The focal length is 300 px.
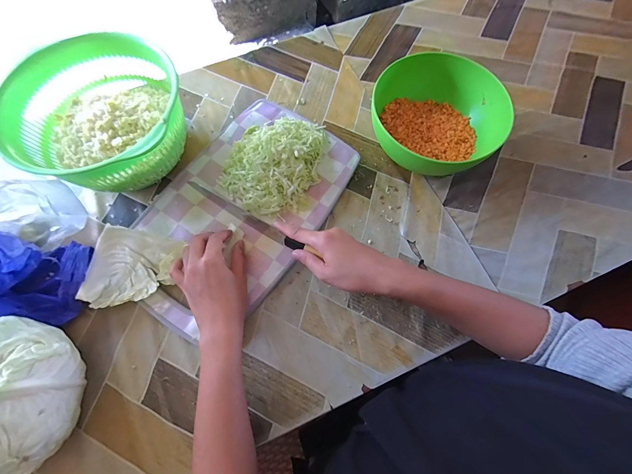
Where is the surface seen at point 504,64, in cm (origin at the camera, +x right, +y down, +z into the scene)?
(34.6, -31.8, 54.7)

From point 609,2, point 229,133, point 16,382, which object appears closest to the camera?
point 16,382

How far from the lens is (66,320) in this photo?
1.247 ft

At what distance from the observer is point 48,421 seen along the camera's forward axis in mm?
293

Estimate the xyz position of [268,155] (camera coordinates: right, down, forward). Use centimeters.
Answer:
(-6.6, -11.4, 41.4)

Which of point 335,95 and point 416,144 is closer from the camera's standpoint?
point 416,144

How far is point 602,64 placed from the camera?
53.4 cm

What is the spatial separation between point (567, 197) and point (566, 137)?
0.12 m

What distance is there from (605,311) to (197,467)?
34.39 inches

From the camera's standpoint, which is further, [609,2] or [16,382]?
[609,2]

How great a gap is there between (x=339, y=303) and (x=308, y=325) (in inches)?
1.97

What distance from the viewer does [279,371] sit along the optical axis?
0.37 meters

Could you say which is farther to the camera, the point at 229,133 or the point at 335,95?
the point at 335,95

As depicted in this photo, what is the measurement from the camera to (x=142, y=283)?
1.266 ft

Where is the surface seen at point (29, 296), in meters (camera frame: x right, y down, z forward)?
(-0.365, 0.076, 0.379)

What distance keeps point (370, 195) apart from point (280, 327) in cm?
23.3

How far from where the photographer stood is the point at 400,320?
390 millimetres

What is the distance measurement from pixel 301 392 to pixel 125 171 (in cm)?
34.8

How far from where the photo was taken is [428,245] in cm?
42.6

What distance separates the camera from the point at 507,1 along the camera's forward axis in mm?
592

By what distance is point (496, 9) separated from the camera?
0.59 metres

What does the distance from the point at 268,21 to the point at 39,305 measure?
2.01 m

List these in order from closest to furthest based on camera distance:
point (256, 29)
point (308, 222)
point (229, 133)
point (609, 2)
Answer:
point (308, 222) → point (229, 133) → point (609, 2) → point (256, 29)
